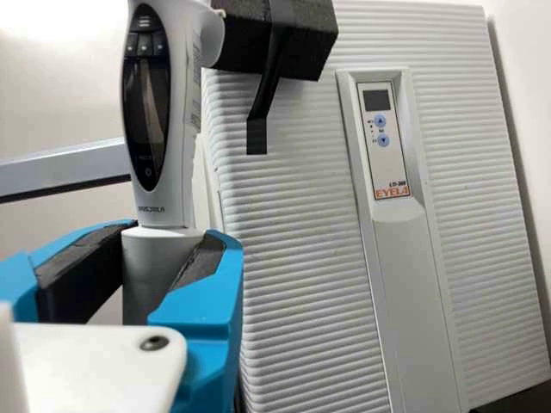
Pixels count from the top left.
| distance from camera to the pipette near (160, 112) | 113 millimeters |
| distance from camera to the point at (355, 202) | 368 millimeters |
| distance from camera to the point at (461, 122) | 415 millimeters |
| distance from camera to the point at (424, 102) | 402 millimeters |
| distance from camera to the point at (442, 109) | 409 millimeters |
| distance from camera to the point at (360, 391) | 353 millimeters |
